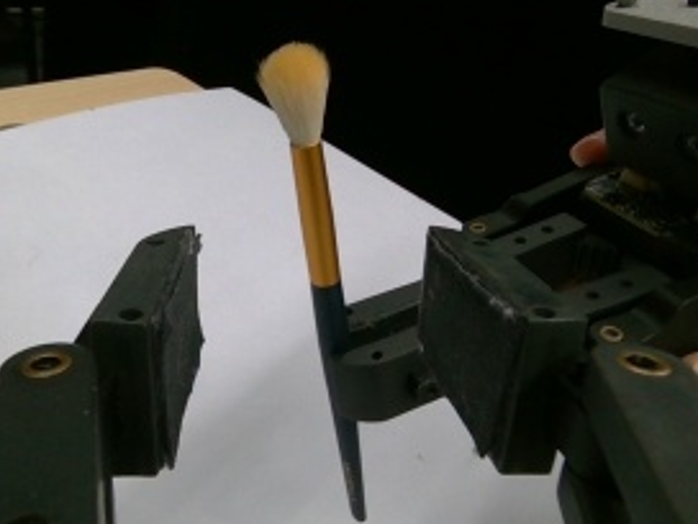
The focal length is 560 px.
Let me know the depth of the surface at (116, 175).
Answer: Roughly 0.406 m
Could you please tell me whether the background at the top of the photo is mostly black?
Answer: Yes, mostly black.
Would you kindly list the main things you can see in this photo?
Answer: Brush, black gripper parts, white sheet, light wooden surface, part of a fingertip
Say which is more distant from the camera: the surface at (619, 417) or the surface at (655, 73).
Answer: The surface at (655, 73)
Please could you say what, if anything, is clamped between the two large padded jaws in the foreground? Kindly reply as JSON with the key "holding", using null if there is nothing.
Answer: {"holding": null}
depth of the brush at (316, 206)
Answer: Roughly 0.120 m
